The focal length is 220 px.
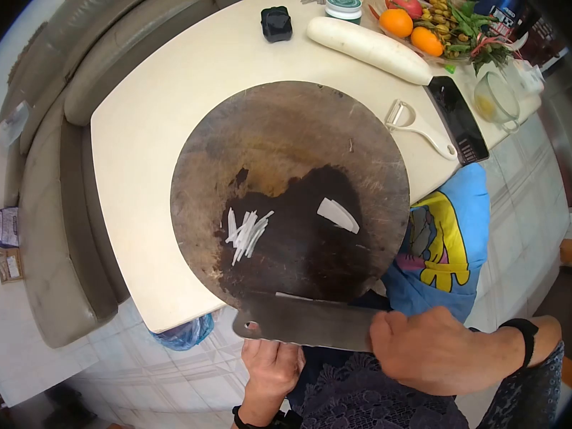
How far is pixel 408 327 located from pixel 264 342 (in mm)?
140

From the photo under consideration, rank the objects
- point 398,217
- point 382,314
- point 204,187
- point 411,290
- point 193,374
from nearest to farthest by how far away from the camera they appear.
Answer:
point 382,314 → point 398,217 → point 204,187 → point 411,290 → point 193,374

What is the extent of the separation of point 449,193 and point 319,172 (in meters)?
0.199

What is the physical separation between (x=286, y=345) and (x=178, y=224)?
0.203m

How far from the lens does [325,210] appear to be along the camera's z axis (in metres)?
0.244

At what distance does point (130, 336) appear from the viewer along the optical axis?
2.785 ft

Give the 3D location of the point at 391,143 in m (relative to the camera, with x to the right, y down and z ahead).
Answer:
(0.130, -0.090, 0.241)

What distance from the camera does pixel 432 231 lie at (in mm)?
301

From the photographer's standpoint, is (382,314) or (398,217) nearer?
(382,314)

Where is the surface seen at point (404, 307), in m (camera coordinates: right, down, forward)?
(0.213, 0.162, 0.324)

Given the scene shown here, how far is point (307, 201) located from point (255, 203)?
6.1 centimetres

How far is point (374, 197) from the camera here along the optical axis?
0.241 meters

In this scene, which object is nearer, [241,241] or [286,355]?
[286,355]

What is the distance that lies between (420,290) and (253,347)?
277 mm

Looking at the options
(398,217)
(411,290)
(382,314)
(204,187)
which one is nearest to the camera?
(382,314)

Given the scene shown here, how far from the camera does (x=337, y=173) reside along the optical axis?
0.249 meters

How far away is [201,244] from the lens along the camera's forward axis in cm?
26.6

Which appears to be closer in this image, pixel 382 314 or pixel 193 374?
pixel 382 314

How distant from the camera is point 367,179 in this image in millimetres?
243

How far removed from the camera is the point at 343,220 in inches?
9.47

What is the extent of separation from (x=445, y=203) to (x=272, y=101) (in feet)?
0.926

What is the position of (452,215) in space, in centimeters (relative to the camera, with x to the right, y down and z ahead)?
(23.8, -0.2, 25.0)

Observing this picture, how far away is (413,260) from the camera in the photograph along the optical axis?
1.109ft
